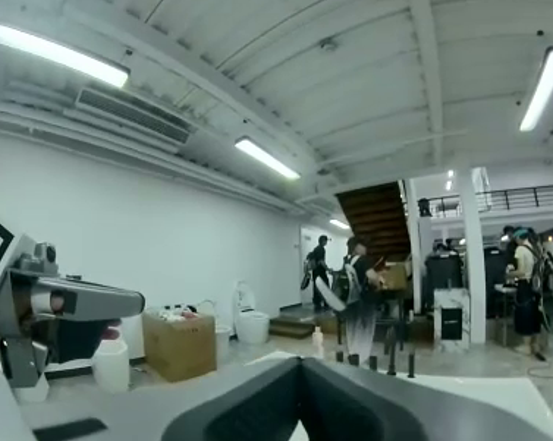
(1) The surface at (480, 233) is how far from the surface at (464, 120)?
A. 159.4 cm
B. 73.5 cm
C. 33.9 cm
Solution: A
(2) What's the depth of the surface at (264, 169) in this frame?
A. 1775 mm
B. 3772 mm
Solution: B
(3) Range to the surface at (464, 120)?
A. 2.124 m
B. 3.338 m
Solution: A
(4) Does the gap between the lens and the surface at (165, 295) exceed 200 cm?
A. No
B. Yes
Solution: B
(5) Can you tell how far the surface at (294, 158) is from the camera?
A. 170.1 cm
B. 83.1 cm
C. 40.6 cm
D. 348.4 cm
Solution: D
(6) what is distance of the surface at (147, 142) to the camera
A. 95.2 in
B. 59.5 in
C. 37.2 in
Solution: A
